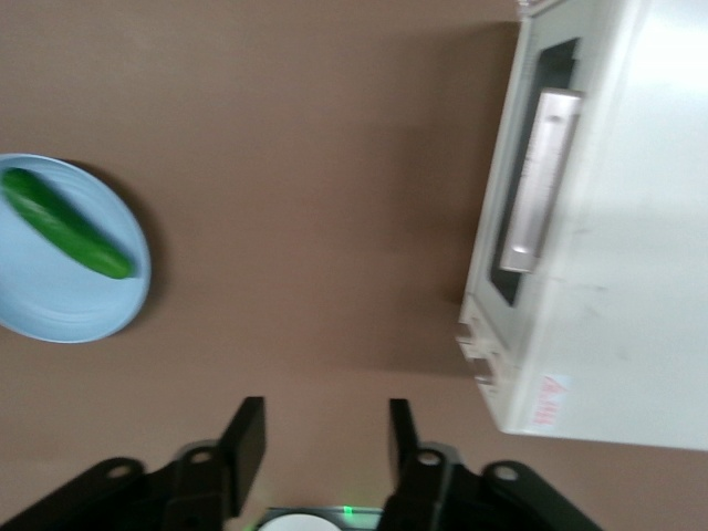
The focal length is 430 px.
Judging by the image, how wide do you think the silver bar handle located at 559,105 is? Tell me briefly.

The real width of the silver bar handle located at 559,105 is roughly 1.0 in.

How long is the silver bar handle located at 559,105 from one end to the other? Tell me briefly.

At its longest, the silver bar handle located at 559,105 measures roughly 5.2 in.

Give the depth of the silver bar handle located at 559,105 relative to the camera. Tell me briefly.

From the lens, the silver bar handle located at 559,105 is about 11.4 in away.

